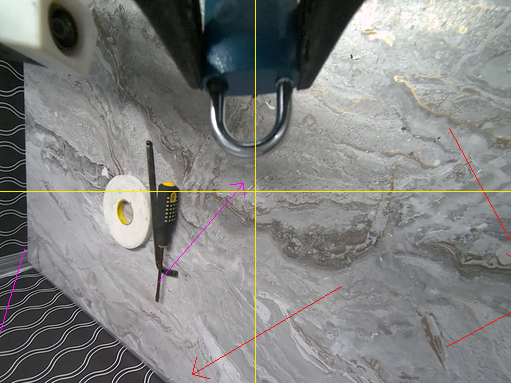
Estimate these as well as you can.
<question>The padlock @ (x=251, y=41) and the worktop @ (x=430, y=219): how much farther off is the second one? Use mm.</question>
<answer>142</answer>
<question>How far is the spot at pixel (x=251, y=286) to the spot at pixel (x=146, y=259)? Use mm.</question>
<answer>206</answer>
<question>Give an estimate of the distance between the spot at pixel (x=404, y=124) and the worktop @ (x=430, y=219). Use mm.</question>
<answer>86</answer>
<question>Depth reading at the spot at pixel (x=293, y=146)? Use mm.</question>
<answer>272</answer>
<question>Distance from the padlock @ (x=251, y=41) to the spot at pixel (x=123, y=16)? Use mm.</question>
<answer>401</answer>
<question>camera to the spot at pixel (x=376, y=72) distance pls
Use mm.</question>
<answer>233</answer>
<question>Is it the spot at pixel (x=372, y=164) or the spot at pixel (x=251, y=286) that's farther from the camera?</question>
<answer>spot at pixel (x=251, y=286)</answer>
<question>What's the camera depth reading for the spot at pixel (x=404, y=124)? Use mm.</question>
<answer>226</answer>
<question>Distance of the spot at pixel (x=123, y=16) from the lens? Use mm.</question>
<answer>364</answer>
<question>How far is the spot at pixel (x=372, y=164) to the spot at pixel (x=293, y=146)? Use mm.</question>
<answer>84</answer>
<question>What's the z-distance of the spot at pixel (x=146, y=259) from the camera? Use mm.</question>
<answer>395</answer>
